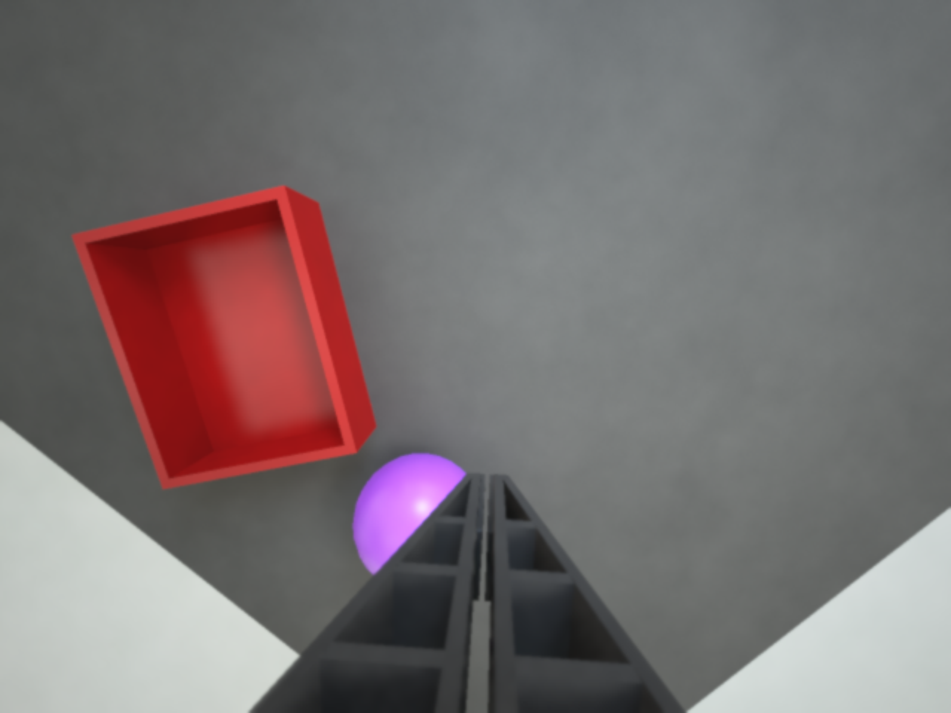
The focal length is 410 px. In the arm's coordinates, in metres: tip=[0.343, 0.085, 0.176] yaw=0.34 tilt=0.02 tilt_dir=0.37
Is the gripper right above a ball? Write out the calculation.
Ball: at (400, 504)
Where the gripper would land: (486, 373)
Offset right in the image ≈ -0.038 m
Offset up in the image ≈ -0.050 m
Image right, in the arm's axes = (cos(yaw), sin(yaw)) = (cos(0.34), sin(0.34)) = (0.943, 0.333)
Image up, in the arm's axes = (-sin(yaw), cos(yaw)) = (-0.333, 0.943)
Move = offset right · image right + offset up · image up = -0.038 · (0.943, 0.333) + (-0.050) · (-0.333, 0.943) = (-0.019, -0.060) m
New position = tip + move = (0.343, 0.085) + (-0.019, -0.060) = (0.324, 0.025) m
Length of the move = √((-0.019)² + (-0.060)²) = 0.063 m
Lined up (within 0.02 m)? 0.063 ≥ 0.02, so no
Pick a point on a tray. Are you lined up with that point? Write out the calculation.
Tray: at (231, 334)
Where the gripper would land: (486, 373)
Offset right in the image ≈ -0.145 m
Offset up in the image ≈ 0.018 m
Image right, in the arm's axes = (cos(yaw), sin(yaw)) = (cos(0.34), sin(0.34)) = (0.943, 0.333)
Image up, in the arm's axes = (-sin(yaw), cos(yaw)) = (-0.333, 0.943)
Move = offset right · image right + offset up · image up = -0.145 · (0.943, 0.333) + 0.018 · (-0.333, 0.943) = (-0.143, -0.031) m
New position = tip + move = (0.343, 0.085) + (-0.143, -0.031) = (0.200, 0.054) m
Length of the move = √((-0.143)² + (-0.031)²) = 0.146 m
Lined up (within 0.02 m)? 0.146 ≥ 0.02, so no
